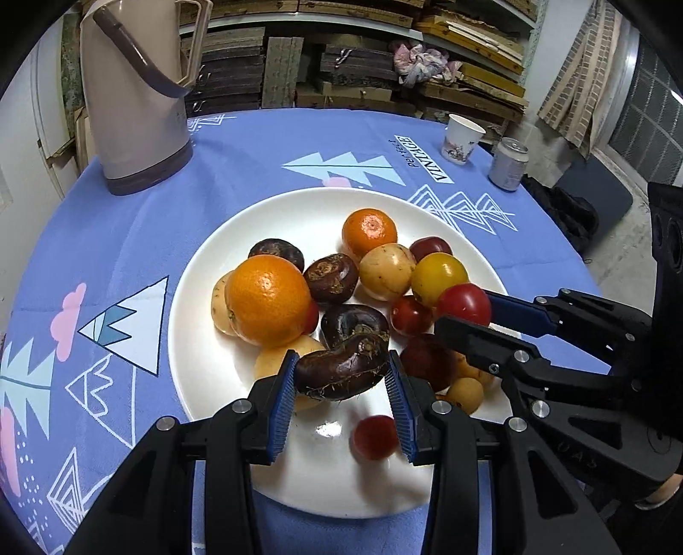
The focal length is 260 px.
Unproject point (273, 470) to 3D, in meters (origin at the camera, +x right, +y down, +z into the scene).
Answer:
(-0.036, 0.095, 0.112)

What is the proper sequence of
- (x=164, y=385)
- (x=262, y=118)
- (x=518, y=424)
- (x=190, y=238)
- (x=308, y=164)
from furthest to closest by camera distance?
1. (x=262, y=118)
2. (x=308, y=164)
3. (x=190, y=238)
4. (x=164, y=385)
5. (x=518, y=424)

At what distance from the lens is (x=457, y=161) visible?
0.412 meters

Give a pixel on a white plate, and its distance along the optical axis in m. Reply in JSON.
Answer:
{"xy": [298, 213], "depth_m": 0.227}

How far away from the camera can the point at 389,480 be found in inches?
4.75

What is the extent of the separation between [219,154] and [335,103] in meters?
1.021

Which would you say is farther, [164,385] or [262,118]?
[262,118]

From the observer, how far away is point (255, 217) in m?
0.206

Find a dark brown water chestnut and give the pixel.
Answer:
(341,372)

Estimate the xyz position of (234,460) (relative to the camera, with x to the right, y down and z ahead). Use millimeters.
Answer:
(-27, 43, 53)

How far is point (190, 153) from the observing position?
12.57 inches

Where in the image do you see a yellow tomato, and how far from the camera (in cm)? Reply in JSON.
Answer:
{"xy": [439, 277], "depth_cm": 15.2}

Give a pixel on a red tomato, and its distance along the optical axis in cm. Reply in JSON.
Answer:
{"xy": [463, 305], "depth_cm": 12.4}

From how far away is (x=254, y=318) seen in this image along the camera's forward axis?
0.115 meters

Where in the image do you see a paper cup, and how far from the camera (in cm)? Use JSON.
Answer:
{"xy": [463, 136], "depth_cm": 36.8}

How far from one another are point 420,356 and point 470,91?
148.7cm

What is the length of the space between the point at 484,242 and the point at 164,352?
1.150 ft

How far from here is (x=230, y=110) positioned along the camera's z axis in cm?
97.3

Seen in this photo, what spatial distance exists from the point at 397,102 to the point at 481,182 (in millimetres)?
1053

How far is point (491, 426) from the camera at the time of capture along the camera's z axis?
6.8cm

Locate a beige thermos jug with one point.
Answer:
(136, 98)

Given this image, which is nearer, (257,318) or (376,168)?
(257,318)

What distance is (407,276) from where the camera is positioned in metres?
0.173
